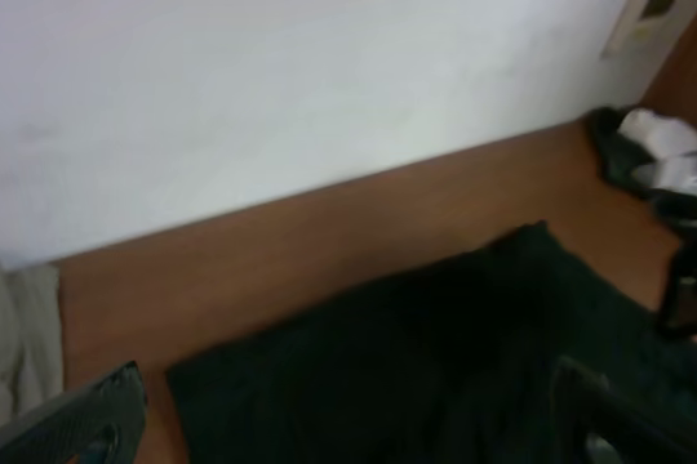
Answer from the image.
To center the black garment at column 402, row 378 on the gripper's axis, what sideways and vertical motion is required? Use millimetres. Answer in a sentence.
In the tool frame, pointing the fingers straight at the black garment at column 402, row 378 calls for a shift of 54 mm right and 251 mm down.
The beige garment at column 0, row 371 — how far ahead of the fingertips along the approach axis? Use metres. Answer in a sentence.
Only counting the approach direction, the beige garment at column 0, row 371 is forward of the fingertip plane by 0.211 m.
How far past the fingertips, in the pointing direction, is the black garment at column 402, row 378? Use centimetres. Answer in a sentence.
The approach-axis offset between the TCP and the black garment at column 402, row 378 is 25.0 cm.
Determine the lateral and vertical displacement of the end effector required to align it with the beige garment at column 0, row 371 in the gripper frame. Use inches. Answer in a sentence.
In the gripper's frame, pointing the fingers straight at the beige garment at column 0, row 371 calls for a shift of 12.5 in left and 8.2 in down.
